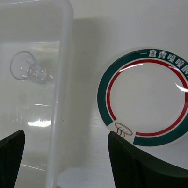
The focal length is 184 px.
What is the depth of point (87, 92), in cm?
42.1
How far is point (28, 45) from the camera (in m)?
0.47
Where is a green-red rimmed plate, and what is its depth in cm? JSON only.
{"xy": [150, 96], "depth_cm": 37.6}
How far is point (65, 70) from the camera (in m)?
0.32
